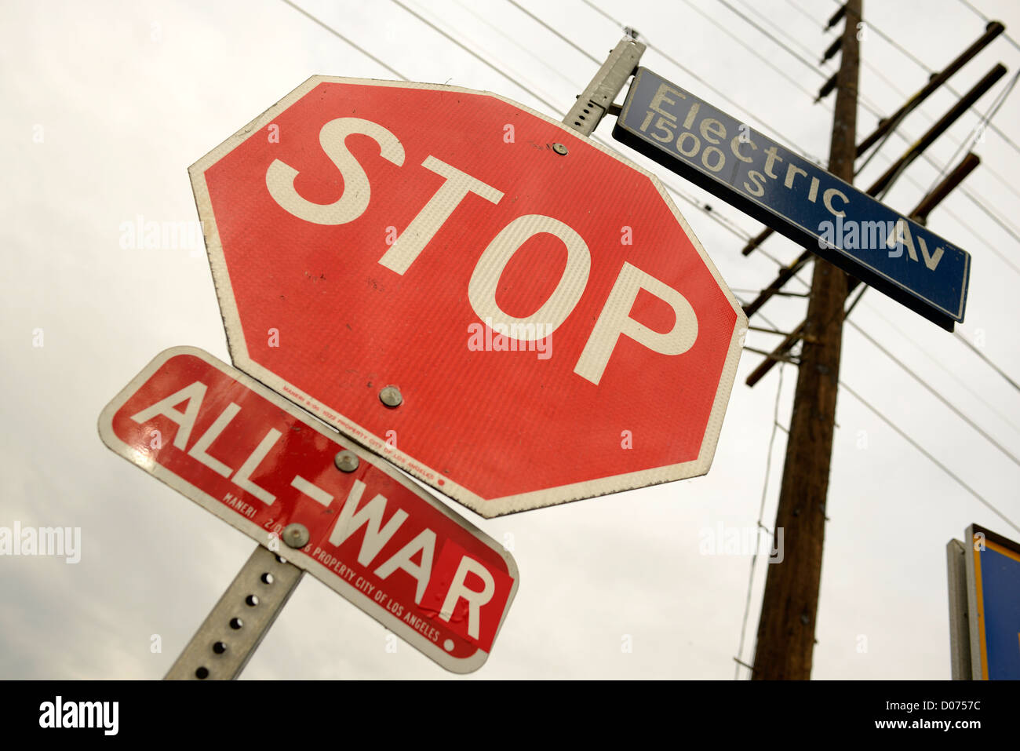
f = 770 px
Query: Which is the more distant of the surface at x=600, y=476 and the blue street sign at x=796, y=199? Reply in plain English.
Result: Looks like the blue street sign at x=796, y=199.
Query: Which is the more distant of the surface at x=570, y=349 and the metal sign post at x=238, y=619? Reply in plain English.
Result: Looks like the surface at x=570, y=349.
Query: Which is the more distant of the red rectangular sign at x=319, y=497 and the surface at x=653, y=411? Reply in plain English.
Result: Looks like the surface at x=653, y=411.
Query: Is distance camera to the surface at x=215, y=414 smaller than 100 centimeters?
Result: Yep
